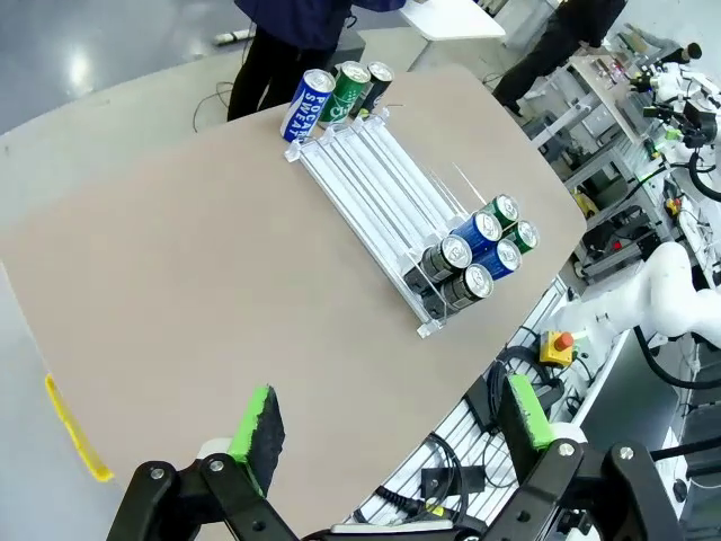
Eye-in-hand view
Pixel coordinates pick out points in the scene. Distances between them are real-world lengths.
Length of the straight line joining the spot at x=712, y=303 and the spot at x=424, y=168?
=> I'd say 73.0 cm.
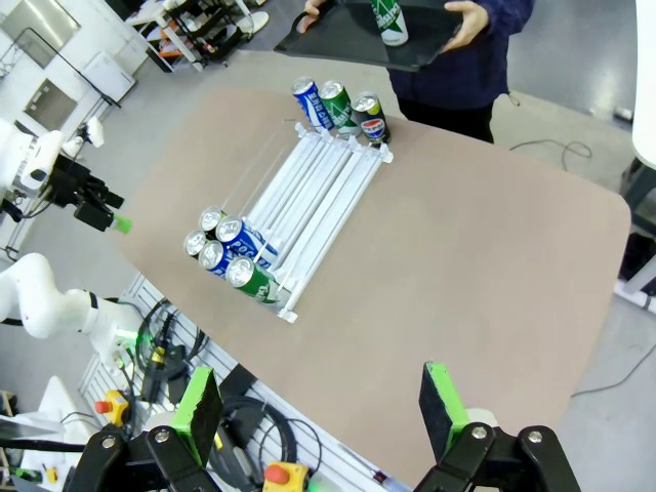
Length of the straight line joining the spot at x=315, y=413 and the spot at x=396, y=286?
=> I'd say 25.4 cm.
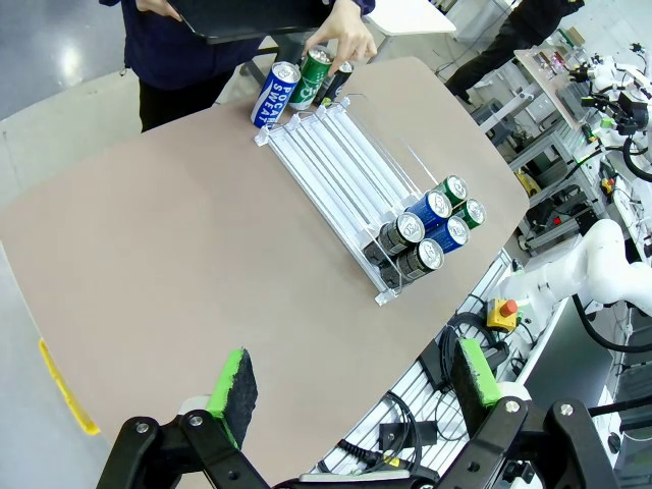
Length of the straight line joining the spot at x=577, y=42 and the spot at x=51, y=17?
=> I'd say 430.4 cm.
